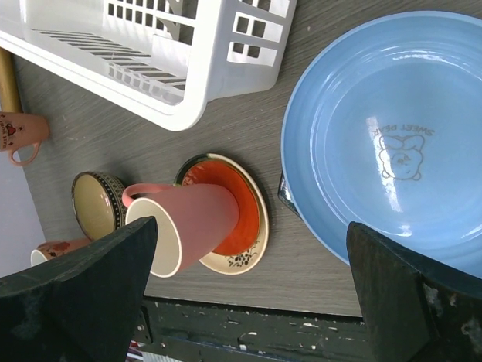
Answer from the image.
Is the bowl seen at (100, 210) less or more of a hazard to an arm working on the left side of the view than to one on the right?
More
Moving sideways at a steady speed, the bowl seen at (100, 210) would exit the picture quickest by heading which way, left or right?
Left
